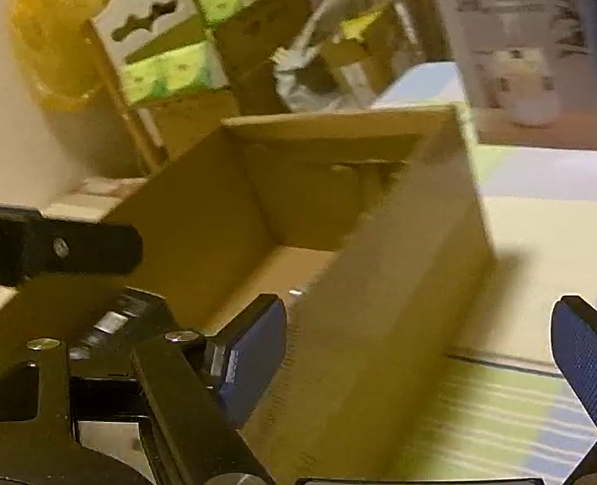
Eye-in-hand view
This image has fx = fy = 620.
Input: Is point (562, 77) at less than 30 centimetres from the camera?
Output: No
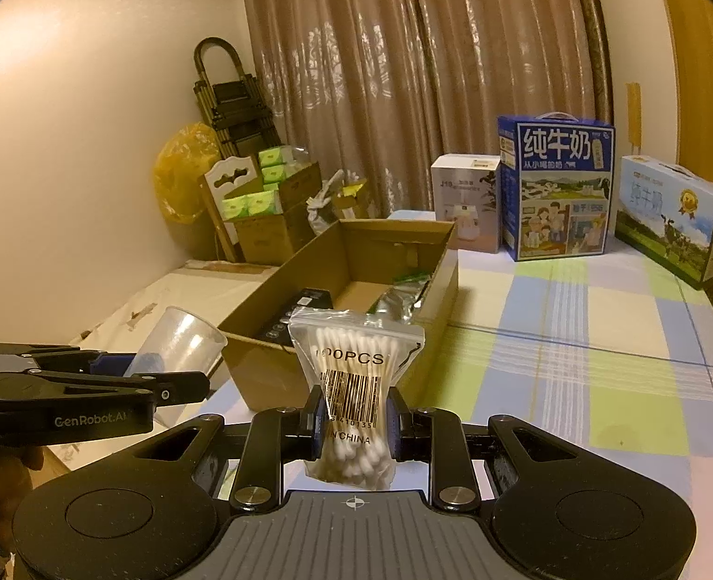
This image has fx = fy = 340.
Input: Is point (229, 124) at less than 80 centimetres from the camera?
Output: No
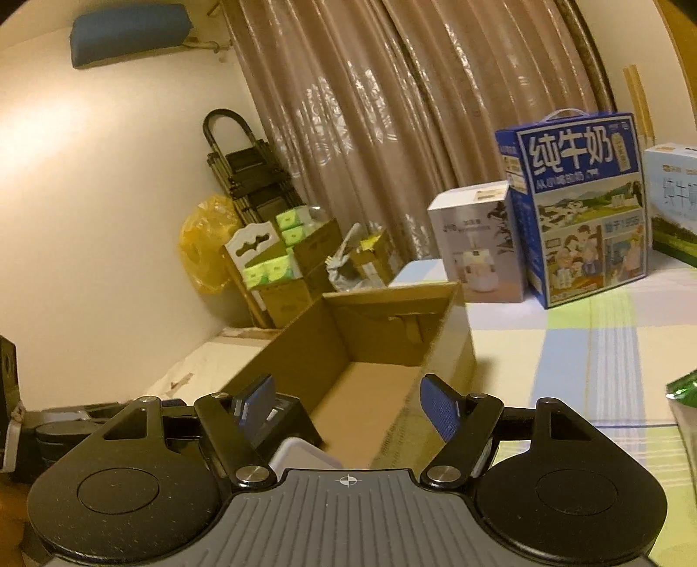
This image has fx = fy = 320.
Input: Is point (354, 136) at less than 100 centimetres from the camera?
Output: No
